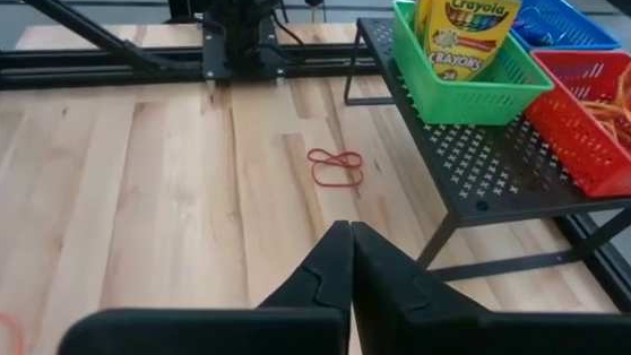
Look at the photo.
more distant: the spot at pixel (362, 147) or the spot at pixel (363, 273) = the spot at pixel (362, 147)
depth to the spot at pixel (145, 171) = 45.2 centimetres
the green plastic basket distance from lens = 30.0 centimetres
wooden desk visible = yep
